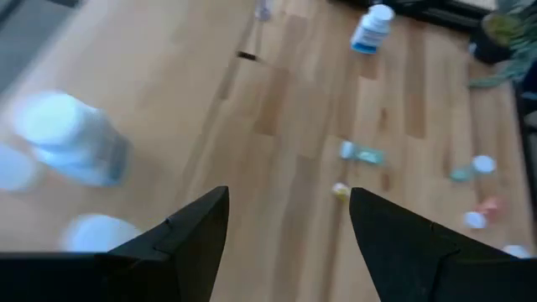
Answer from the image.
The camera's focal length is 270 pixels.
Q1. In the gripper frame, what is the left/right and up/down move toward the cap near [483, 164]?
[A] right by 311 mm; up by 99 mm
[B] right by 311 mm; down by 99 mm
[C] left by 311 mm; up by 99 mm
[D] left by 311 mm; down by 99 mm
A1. B

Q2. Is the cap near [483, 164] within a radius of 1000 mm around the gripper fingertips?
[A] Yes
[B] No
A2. A

